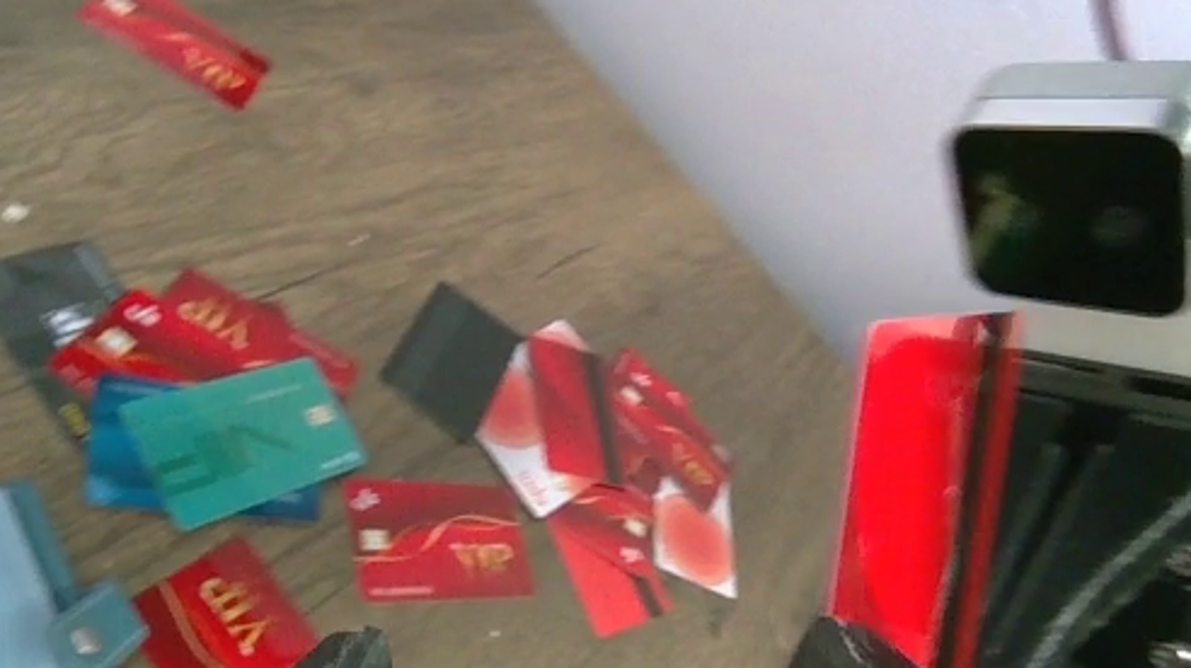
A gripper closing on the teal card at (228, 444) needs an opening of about 5 centimeters.
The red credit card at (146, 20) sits 48 centimeters from the camera.
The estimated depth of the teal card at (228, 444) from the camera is 37 centimeters.
